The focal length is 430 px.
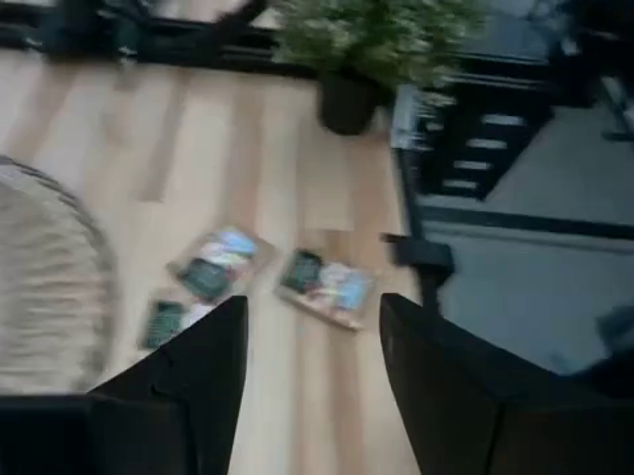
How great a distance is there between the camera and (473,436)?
0.221 feet

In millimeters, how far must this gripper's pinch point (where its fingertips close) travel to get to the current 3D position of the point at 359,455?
228

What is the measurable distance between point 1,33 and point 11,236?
0.29 metres

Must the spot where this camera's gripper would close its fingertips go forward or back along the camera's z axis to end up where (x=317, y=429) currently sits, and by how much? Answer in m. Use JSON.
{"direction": "forward", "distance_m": 0.190}

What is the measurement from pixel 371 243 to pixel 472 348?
1.074ft

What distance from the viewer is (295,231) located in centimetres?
39.5

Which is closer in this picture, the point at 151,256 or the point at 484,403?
the point at 484,403

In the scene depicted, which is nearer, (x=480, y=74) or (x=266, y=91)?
(x=266, y=91)

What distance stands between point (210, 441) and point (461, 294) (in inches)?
14.25

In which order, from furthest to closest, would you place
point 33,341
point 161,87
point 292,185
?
point 161,87 → point 292,185 → point 33,341

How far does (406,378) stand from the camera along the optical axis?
0.09 m

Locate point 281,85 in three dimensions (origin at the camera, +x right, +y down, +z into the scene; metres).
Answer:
(-0.044, -0.185, 0.517)

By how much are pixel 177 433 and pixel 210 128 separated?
1.427 feet

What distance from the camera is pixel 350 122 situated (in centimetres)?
46.0

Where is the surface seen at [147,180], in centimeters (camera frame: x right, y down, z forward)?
(-16.3, -5.5, 39.8)

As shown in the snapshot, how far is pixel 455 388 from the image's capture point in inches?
2.82

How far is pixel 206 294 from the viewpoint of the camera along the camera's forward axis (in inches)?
13.30

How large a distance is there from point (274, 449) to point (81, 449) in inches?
11.11

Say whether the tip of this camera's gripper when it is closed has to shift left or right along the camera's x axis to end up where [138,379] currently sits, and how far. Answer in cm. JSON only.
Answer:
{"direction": "left", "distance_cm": 2.7}

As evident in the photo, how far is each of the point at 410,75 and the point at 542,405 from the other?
33.9 centimetres

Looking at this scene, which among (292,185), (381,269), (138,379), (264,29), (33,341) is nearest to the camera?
(138,379)

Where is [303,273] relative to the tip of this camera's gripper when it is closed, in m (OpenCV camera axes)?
(-0.013, 0.011, 0.256)

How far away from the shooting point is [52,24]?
46.5 cm

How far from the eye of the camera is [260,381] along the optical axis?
31.0cm

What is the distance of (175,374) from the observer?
0.06 meters

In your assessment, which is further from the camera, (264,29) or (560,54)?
(560,54)

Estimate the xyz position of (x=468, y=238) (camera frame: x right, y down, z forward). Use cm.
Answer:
(15.1, 0.1, 44.6)
